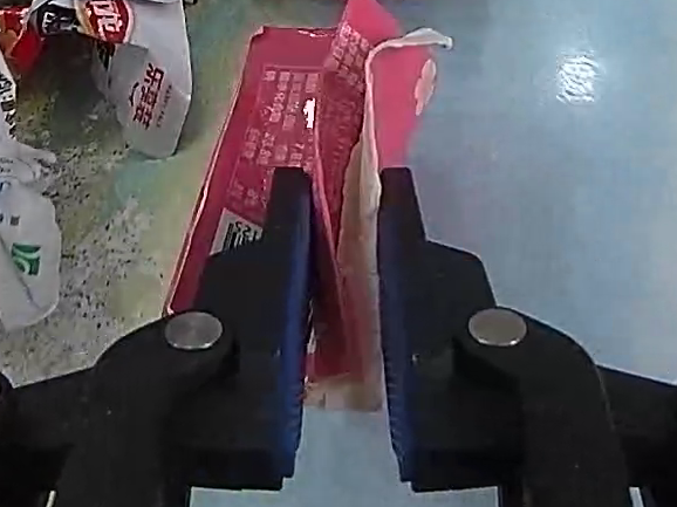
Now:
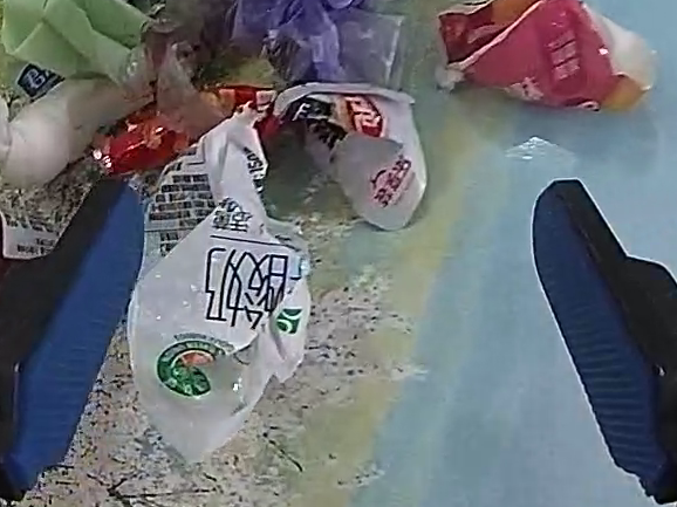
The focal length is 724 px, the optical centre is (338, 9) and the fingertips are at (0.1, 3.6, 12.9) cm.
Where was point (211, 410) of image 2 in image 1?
out of view
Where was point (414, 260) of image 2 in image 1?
[177, 194]
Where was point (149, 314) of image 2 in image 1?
out of view
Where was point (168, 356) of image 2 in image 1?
out of view
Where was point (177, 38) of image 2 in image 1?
out of view
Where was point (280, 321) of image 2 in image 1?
[15, 259]
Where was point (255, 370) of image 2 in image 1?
out of view
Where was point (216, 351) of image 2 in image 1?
out of view
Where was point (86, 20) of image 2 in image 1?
out of view
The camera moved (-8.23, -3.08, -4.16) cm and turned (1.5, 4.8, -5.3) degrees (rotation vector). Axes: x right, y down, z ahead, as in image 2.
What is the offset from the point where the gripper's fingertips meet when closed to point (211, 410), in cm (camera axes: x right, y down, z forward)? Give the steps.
Match in image 1: out of view, so can't triangulate
Depth ~ 15.4 cm
Right of the camera ~ -3.1 cm
Down from the camera ~ 9.7 cm
Offset = (right, down, depth) - fingertips = (-3.1, 9.7, 15.4) - (0.1, 3.6, 12.9) = (-3.2, 6.1, 2.5) cm
Is that point where the fingertips would close? no
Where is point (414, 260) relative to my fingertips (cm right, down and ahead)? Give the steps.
Match in image 1: (177, 194)
Lens distortion: small
Without the rotation = (177, 194) rotated by (-1.5, -4.8, 5.3) degrees = (93, 200)
Disparity in x = 93 - 414 = -321 px
Pixels from centre = 93 - 338 = -245 px
Depth = (focal length * move right - pixels from centre * move ahead) / disparity = (724 * (-8.23) - (-245) * (-4.16)) / (-321) = (-5958.52 - 1019.2) / (-321) = -6977.72 / (-321) = 21.7 cm
Right of the camera ~ 2.4 cm
Down from the camera ~ 7.9 cm
Offset = (right, down, depth) - fingertips = (2.4, 7.9, 21.7) - (0.1, 3.6, 12.9) = (2.3, 4.3, 8.8) cm
Is that point where the fingertips would close? no
